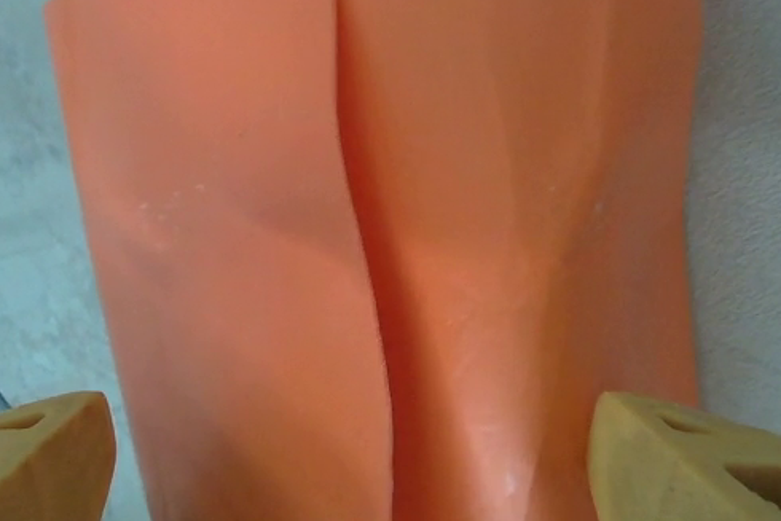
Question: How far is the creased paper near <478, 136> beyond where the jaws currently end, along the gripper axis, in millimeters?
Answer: About 21 mm.

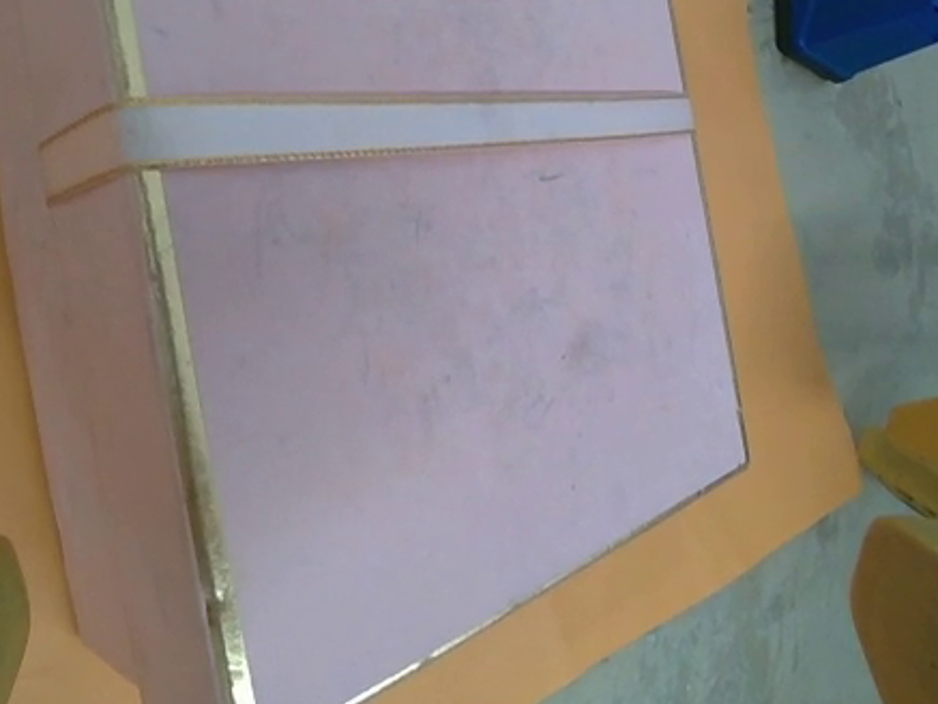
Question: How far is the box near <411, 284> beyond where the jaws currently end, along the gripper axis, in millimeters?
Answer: About 61 mm.

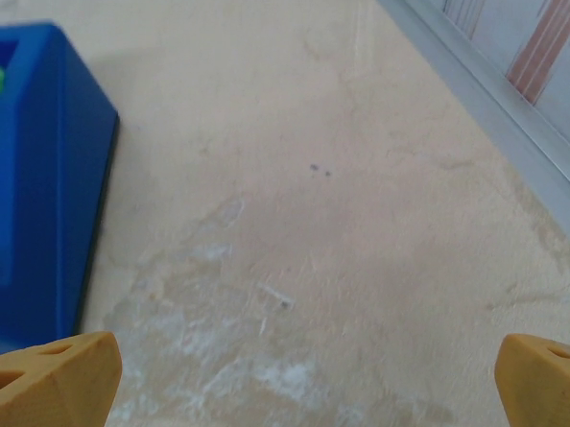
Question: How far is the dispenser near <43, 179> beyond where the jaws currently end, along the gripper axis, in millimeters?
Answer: About 81 mm.

